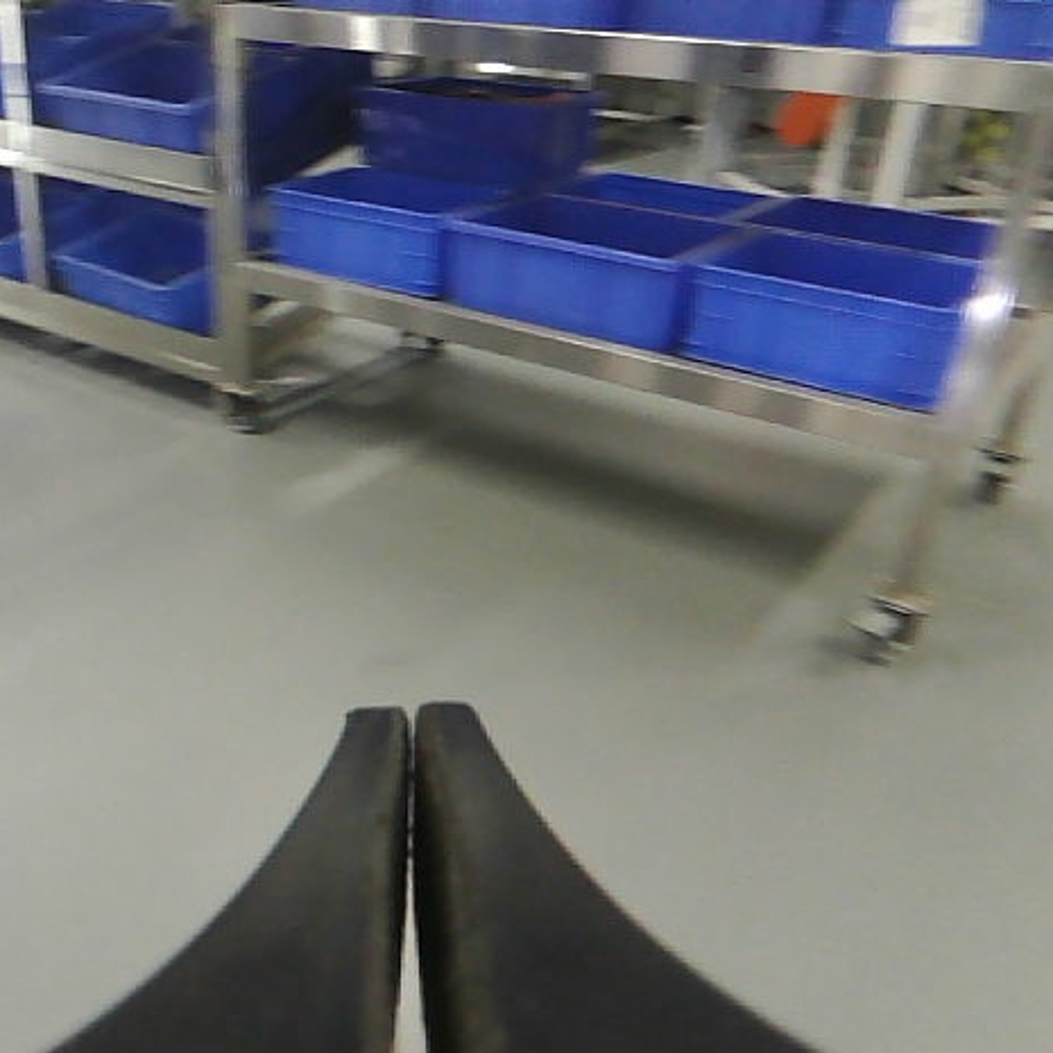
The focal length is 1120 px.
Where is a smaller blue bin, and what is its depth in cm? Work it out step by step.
Pixel: (807, 311)
Opposite edges: (694, 286), (958, 339)
Span in the image = sqrt((958 - 694)^2 + (339 - 286)^2) = 269 px
Real span ≈ 40.8 cm
Depth = focal length * real span / span in the image = 1120 * 40.8 / 269 = 169.9 cm
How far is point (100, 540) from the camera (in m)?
2.091
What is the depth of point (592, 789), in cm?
153.0
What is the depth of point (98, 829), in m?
1.426
